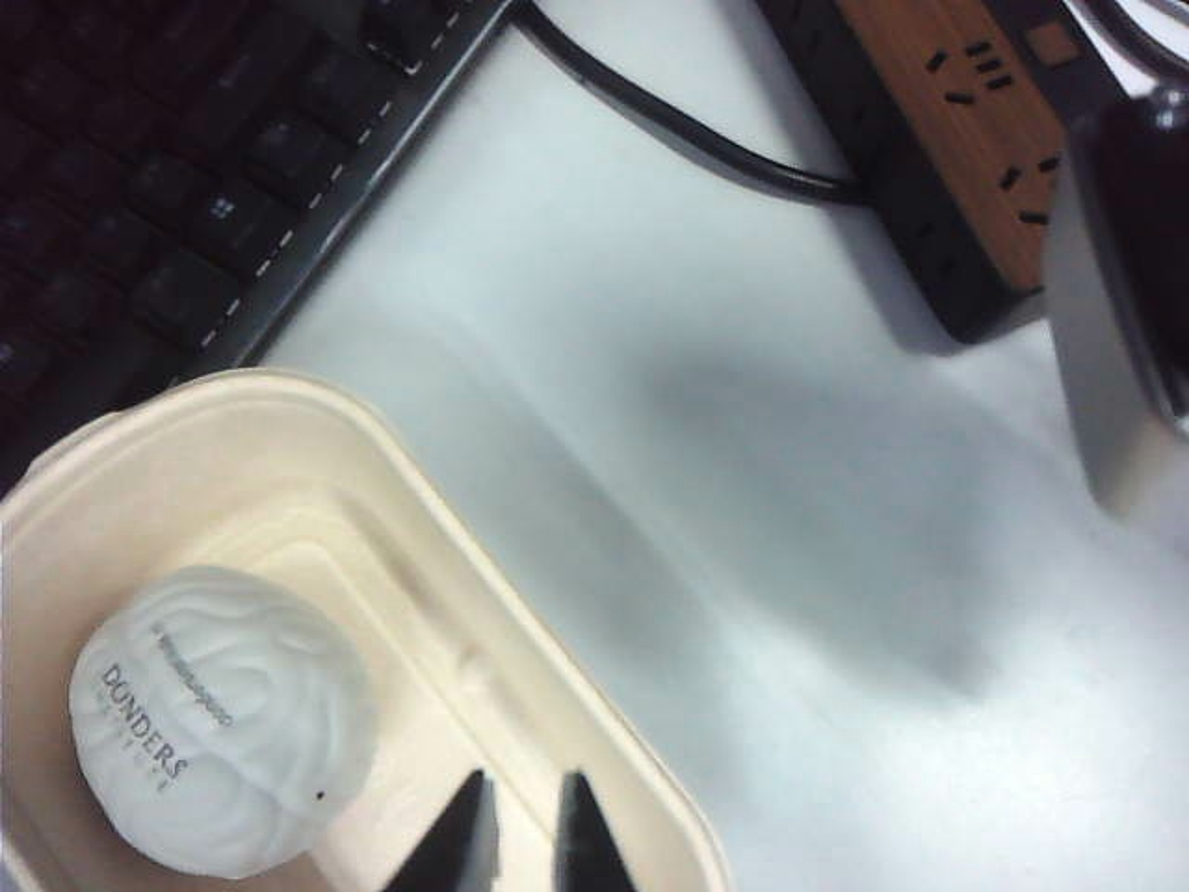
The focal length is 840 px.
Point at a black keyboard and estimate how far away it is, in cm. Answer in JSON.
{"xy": [195, 144], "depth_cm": 22.0}
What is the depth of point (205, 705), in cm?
17.6
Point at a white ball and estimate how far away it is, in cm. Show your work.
Pixel: (225, 710)
Edges: (107, 621), (327, 821)
Span in pixels = √((327 − 107)² + (821 − 621)²) = 297 px
Real span ≈ 6.8 cm
Depth = focal length × real span / span in pixels = 840 × 6.8 / 297 = 19.2 cm
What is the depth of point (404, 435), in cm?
24.6
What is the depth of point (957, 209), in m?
0.235
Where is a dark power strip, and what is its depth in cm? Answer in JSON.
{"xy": [948, 101], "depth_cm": 24.4}
